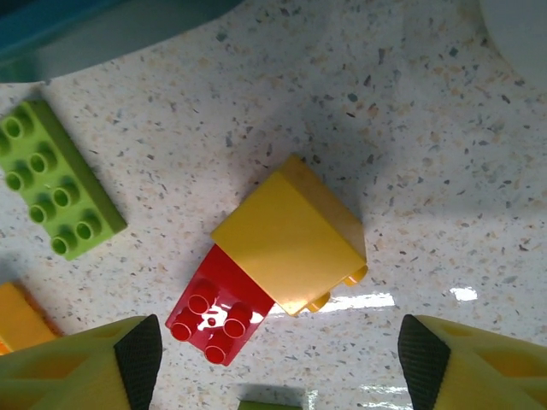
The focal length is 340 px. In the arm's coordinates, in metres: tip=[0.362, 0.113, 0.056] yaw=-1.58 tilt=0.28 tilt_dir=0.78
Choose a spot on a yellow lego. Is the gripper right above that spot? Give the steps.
Yellow lego: at (291, 235)
Going straight down, the gripper lands at: (288, 304)
Offset right in the image ≈ 0.002 m
Offset up in the image ≈ 0.024 m
Image right, in the arm's axes = (cos(yaw), sin(yaw)) = (cos(-1.58), sin(-1.58)) = (-0.009, -1.000)
Image up, in the arm's axes = (-sin(yaw), cos(yaw)) = (1.000, -0.009)
Move = offset right · image right + offset up · image up = 0.002 · (-0.009, -1.000) + 0.024 · (1.000, -0.009) = (0.024, -0.002) m
New position = tip + move = (0.362, 0.113) + (0.024, -0.002) = (0.386, 0.111) m
Length of the move = √(0.024² + (-0.002)²) = 0.024 m
Lined up (within 0.02 m)? 0.024 ≥ 0.02, so no
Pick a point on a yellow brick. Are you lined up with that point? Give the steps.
Yellow brick: at (23, 329)
Going straight down, the gripper lands at: (288, 304)
Offset right in the image ≈ -0.136 m
Offset up in the image ≈ -0.040 m
Image right, in the arm's axes = (cos(yaw), sin(yaw)) = (cos(-1.58), sin(-1.58)) = (-0.009, -1.000)
Image up, in the arm's axes = (-sin(yaw), cos(yaw)) = (1.000, -0.009)
Move = offset right · image right + offset up · image up = -0.136 · (-0.009, -1.000) + (-0.040) · (1.000, -0.009) = (-0.039, 0.136) m
New position = tip + move = (0.362, 0.113) + (-0.039, 0.136) = (0.323, 0.249) m
Length of the move = √((-0.039)² + 0.136²) = 0.141 m
Lined up (within 0.02 m)? 0.141 ≥ 0.02, so no
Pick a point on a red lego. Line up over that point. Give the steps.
Red lego: at (220, 307)
Going straight down, the gripper lands at: (288, 304)
Offset right in the image ≈ -0.028 m
Offset up in the image ≈ -0.012 m
Image right, in the arm's axes = (cos(yaw), sin(yaw)) = (cos(-1.58), sin(-1.58)) = (-0.009, -1.000)
Image up, in the arm's axes = (-sin(yaw), cos(yaw)) = (1.000, -0.009)
Move = offset right · image right + offset up · image up = -0.028 · (-0.009, -1.000) + (-0.012) · (1.000, -0.009) = (-0.012, 0.028) m
New position = tip + move = (0.362, 0.113) + (-0.012, 0.028) = (0.350, 0.141) m
Length of the move = √((-0.012)² + 0.028²) = 0.030 m
Lined up to begin with (within 0.02 m)? 0.030 ≥ 0.02, so no
